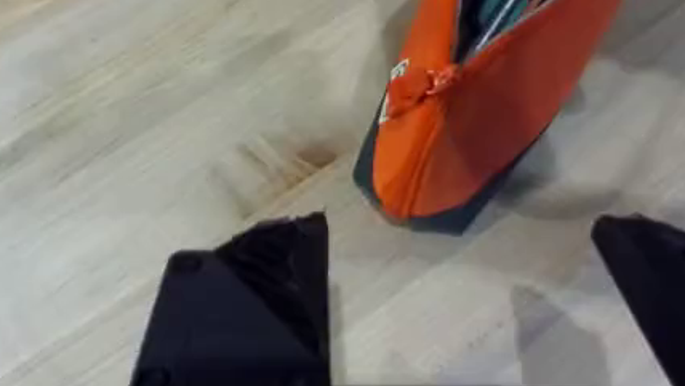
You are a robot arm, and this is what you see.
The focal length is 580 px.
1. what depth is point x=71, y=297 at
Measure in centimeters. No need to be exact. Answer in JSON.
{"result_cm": 34}
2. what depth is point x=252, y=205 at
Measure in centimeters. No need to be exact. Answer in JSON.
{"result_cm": 36}
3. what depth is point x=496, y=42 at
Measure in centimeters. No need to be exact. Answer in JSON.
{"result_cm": 29}
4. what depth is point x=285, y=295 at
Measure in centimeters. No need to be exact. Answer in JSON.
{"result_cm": 15}
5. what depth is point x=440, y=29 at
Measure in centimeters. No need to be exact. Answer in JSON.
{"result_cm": 29}
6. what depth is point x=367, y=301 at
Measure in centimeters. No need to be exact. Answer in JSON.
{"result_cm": 34}
